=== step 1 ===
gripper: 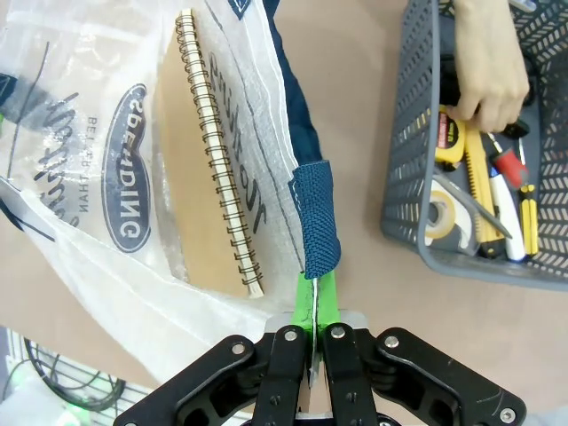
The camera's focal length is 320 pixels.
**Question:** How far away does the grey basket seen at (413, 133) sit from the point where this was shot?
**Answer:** 9.5 in

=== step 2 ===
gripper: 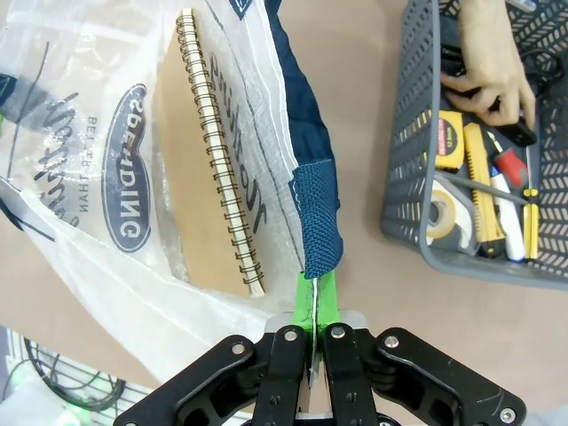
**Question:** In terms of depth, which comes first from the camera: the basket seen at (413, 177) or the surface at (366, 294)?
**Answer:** the basket seen at (413, 177)

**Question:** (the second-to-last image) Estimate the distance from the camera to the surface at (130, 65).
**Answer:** 12.3 in

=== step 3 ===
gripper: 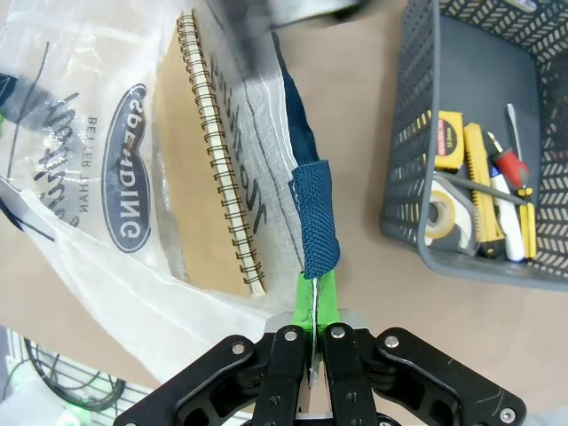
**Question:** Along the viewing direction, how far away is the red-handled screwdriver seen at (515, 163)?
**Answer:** 11.9 in

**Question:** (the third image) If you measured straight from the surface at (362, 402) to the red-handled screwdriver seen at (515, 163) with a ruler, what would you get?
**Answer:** 14.1 in

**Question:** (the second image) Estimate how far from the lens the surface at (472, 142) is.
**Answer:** 11.9 in

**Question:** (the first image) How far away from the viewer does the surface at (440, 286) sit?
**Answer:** 12.8 in

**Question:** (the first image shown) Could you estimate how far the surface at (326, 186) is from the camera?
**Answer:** 4.9 in

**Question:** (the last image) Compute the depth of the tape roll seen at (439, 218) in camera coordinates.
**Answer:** 12.6 in

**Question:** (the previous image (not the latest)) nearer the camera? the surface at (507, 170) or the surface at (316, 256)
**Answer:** the surface at (316, 256)

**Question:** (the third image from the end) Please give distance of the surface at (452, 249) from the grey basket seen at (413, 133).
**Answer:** 6.0 in

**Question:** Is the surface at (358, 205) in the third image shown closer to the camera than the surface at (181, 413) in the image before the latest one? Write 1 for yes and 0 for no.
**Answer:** 0

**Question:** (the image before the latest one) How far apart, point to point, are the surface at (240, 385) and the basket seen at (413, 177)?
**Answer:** 7.7 in

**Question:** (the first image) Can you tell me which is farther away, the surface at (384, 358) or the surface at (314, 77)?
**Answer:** the surface at (314, 77)

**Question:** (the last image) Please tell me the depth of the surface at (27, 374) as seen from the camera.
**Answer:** 18.5 in

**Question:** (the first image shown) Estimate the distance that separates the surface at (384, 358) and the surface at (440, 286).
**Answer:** 10.9 in

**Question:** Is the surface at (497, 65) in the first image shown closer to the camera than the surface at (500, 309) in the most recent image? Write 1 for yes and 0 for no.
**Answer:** 1

